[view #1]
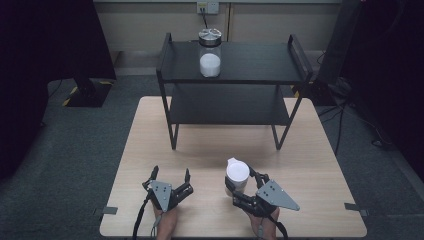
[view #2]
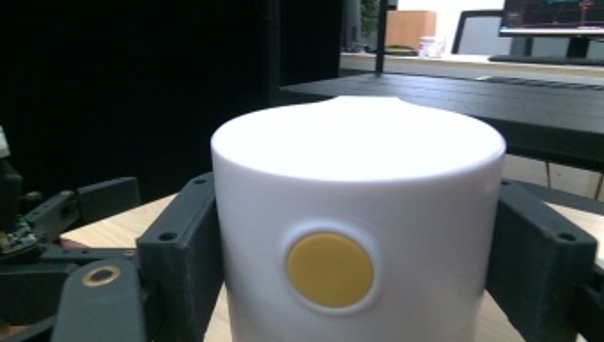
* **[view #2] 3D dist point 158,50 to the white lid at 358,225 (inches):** 56.8
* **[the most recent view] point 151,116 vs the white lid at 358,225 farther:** point 151,116
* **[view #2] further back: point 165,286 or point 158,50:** point 158,50
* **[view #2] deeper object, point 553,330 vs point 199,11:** point 199,11
